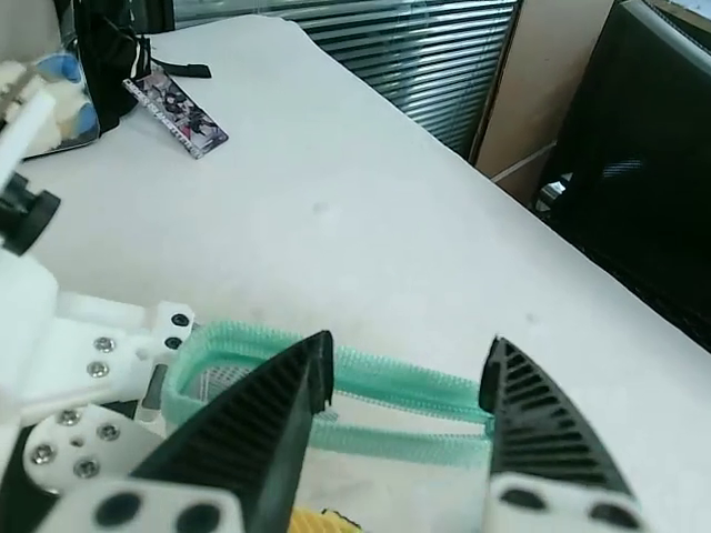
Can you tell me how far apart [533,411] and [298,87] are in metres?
0.597

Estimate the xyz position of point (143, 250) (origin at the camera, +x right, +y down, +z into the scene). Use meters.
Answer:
(-0.182, -0.014, 0.409)

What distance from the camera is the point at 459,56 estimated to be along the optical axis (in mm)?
1153

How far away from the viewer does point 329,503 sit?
308 millimetres

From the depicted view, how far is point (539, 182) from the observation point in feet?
5.235

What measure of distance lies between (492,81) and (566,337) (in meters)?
0.814

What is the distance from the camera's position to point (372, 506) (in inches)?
12.28

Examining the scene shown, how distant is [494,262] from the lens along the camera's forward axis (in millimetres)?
484

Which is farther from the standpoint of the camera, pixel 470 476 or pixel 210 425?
pixel 470 476

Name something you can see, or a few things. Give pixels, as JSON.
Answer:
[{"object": "pouch", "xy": [378, 383]}]

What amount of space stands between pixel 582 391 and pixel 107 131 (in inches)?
19.51

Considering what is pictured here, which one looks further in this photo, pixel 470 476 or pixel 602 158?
pixel 602 158

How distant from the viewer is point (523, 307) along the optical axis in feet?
1.484

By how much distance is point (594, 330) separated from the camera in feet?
1.476

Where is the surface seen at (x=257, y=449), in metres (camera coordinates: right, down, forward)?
(-0.019, 0.032, 0.089)

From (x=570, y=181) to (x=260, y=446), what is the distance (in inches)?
28.57

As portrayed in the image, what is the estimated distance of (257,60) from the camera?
2.130 ft

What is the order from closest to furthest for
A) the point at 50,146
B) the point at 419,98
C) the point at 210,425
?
1. the point at 210,425
2. the point at 50,146
3. the point at 419,98
